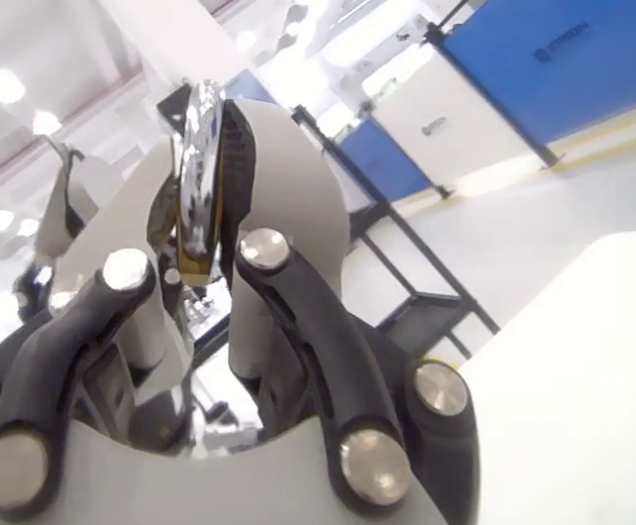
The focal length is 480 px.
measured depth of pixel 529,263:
2.5 m.
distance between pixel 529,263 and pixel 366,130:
2.1 m.
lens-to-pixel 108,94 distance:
4.1 m.
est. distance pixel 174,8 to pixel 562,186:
2.4 m.
